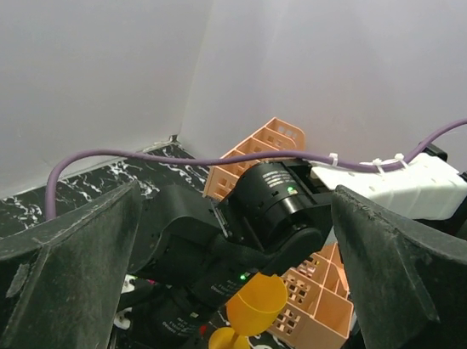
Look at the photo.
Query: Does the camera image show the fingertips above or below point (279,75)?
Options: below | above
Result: below
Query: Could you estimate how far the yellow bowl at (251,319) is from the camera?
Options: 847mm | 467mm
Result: 467mm
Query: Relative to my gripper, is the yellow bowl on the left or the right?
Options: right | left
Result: right
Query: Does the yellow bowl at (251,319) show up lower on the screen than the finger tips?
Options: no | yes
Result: yes
